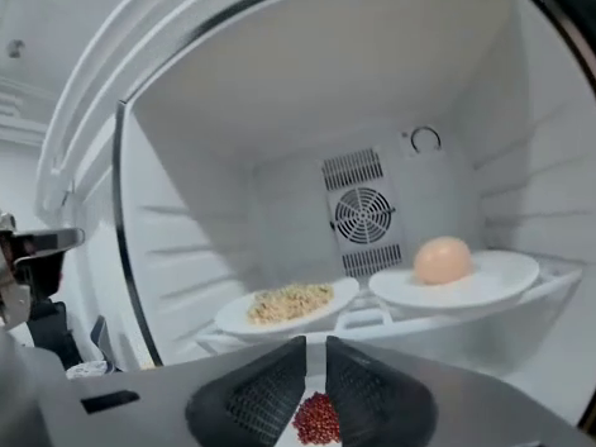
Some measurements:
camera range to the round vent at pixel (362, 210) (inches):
10.8
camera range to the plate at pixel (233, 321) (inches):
6.2
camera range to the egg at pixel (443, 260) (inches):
5.9
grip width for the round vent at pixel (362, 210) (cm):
8.3
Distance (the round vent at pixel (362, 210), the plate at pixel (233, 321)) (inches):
8.6
